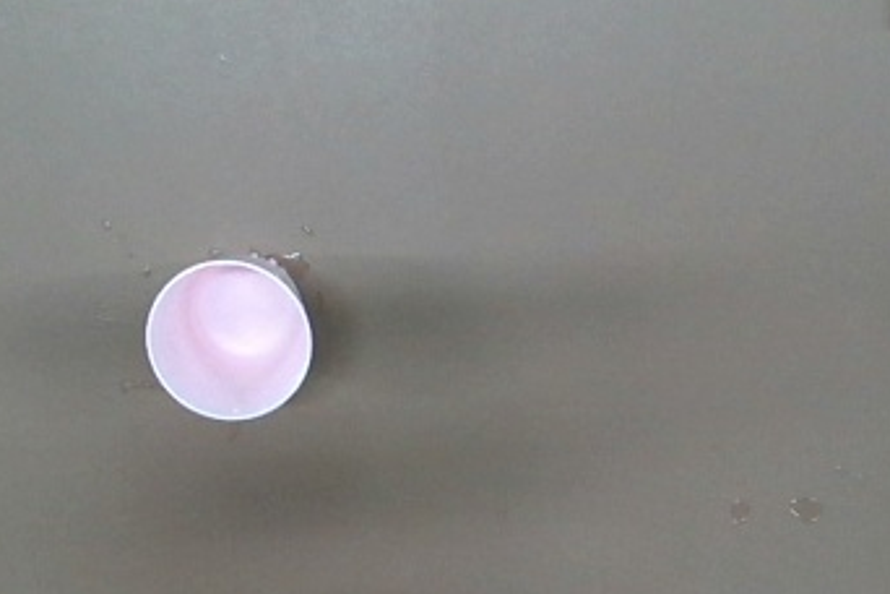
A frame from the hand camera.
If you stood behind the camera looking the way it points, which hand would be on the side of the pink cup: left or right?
left
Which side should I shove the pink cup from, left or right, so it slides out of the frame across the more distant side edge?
left
